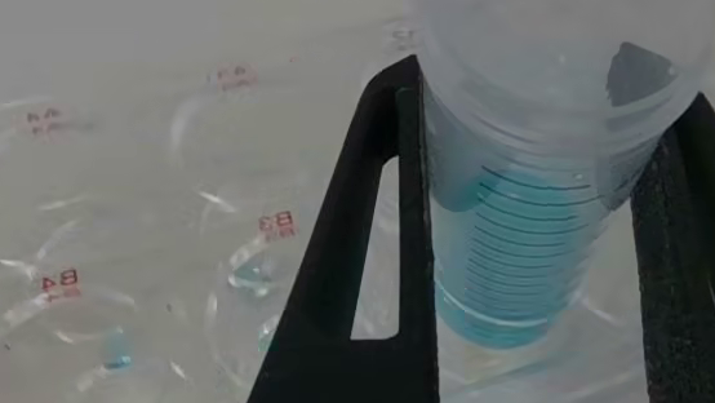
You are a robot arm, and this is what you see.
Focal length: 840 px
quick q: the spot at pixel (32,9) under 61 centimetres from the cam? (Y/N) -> Y
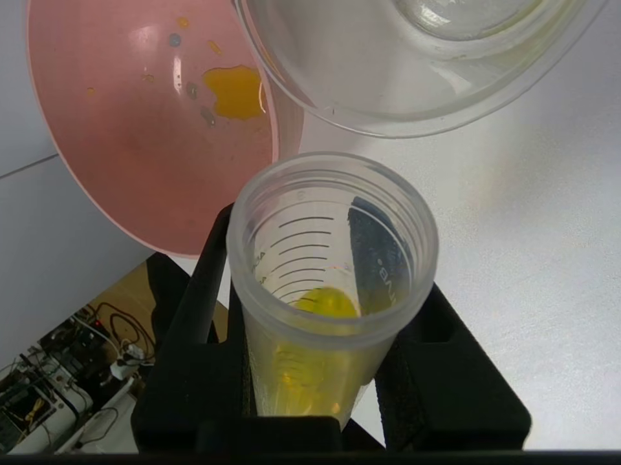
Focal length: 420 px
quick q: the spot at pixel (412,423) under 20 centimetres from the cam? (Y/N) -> Y
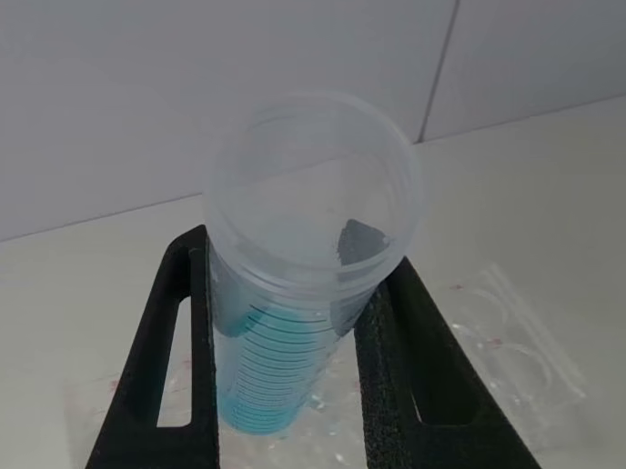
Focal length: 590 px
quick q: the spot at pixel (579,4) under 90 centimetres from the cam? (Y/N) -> Y
